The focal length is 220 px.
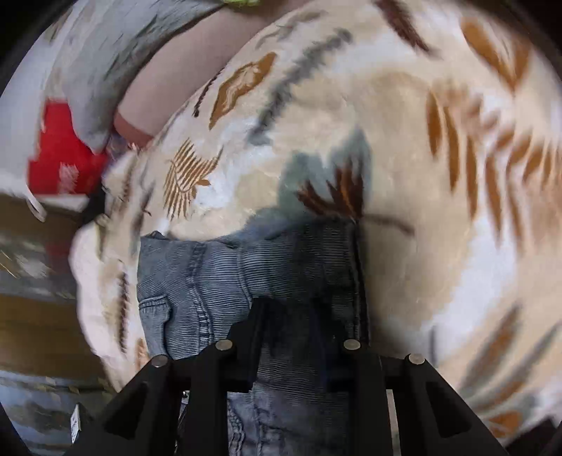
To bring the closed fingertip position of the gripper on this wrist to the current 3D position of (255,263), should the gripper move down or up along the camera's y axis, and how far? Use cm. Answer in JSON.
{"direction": "up", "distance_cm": 2.6}

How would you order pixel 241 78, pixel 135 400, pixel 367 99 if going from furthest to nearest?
pixel 241 78 → pixel 367 99 → pixel 135 400

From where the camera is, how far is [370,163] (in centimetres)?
13.4

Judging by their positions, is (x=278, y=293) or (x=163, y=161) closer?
(x=278, y=293)

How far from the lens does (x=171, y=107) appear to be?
42.7 cm

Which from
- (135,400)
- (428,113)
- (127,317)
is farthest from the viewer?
(127,317)

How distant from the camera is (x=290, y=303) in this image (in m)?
0.118

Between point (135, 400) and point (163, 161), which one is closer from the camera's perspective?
point (135, 400)

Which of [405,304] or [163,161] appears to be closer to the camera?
[405,304]

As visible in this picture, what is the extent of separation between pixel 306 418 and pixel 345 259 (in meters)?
0.097

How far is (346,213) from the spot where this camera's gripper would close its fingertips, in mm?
73

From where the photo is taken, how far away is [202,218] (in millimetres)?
229

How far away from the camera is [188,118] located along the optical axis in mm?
335

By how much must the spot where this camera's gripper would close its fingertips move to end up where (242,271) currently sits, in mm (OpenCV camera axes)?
(-27, -21, 1)

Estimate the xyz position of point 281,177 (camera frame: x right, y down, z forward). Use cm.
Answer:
(-0.3, -5.6, 16.9)

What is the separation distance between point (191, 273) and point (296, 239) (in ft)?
0.274

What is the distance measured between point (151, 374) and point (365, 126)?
19.1cm

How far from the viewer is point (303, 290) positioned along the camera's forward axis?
0.117 m

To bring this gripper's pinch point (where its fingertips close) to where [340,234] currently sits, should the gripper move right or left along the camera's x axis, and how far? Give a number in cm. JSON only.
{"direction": "right", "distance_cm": 2.9}

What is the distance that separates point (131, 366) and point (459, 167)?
57.2cm

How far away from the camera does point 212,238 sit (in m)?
0.213

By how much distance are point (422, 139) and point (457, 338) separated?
0.123m

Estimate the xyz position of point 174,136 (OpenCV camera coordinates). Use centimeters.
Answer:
(-22.2, -22.1, 35.2)

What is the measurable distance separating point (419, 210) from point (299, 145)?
110 millimetres

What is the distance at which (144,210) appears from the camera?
0.351 meters

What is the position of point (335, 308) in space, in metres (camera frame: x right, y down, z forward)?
(0.027, 0.034, 0.111)

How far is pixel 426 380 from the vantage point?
0.177 feet
